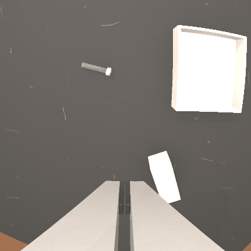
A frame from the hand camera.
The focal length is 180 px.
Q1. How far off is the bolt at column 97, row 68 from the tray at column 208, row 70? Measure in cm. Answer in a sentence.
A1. distance from the tray at column 208, row 70 to the bolt at column 97, row 68 is roughly 13.2 cm

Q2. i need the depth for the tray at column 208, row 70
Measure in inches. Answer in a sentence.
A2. The tray at column 208, row 70 is at a depth of 7.7 in.

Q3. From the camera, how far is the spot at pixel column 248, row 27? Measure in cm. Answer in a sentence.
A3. The spot at pixel column 248, row 27 sits 17.7 cm from the camera.

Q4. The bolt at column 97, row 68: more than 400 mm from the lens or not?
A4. no

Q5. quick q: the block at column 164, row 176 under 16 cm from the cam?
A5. no

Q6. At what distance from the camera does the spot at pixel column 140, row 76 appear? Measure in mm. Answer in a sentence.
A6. The z-distance from the camera to the spot at pixel column 140, row 76 is 205 mm.

